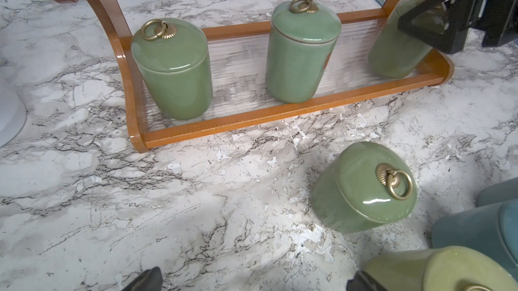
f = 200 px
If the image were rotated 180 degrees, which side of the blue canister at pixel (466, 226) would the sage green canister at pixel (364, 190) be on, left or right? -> Right
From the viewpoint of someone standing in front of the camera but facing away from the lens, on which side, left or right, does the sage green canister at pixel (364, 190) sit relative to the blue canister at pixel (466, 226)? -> Left
